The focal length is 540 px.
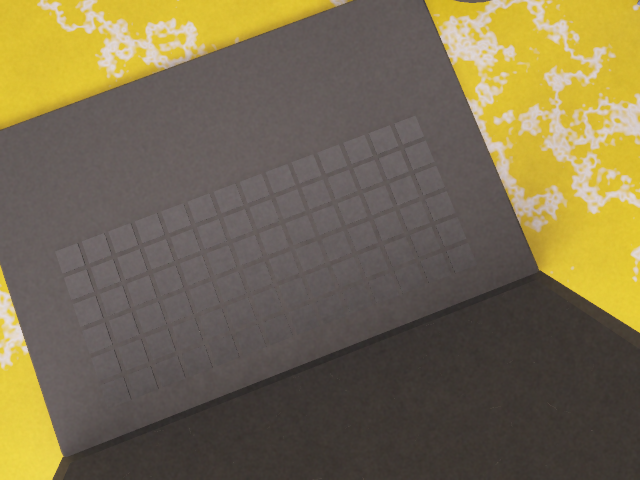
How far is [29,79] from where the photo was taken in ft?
1.274

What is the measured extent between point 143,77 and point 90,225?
110 millimetres

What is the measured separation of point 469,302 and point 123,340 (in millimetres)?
231

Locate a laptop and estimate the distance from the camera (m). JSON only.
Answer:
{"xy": [301, 275], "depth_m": 0.363}

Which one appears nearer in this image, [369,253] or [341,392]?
[341,392]

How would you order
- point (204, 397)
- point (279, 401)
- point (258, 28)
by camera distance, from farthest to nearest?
point (258, 28) > point (204, 397) > point (279, 401)

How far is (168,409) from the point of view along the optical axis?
354mm

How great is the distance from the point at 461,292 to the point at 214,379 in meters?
0.175

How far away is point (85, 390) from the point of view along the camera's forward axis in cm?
35.5

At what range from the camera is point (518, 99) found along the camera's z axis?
1.271ft

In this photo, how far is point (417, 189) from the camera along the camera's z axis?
368mm

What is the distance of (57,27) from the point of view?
0.392 m

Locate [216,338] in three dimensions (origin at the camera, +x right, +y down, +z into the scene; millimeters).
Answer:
(-69, 66, 358)

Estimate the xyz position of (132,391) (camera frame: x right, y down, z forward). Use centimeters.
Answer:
(-12.4, 10.0, 35.5)

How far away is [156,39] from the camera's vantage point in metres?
0.392

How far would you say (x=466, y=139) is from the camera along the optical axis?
37.2 centimetres

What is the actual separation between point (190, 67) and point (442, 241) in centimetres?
21.3

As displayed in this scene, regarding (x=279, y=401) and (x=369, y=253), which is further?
(x=369, y=253)
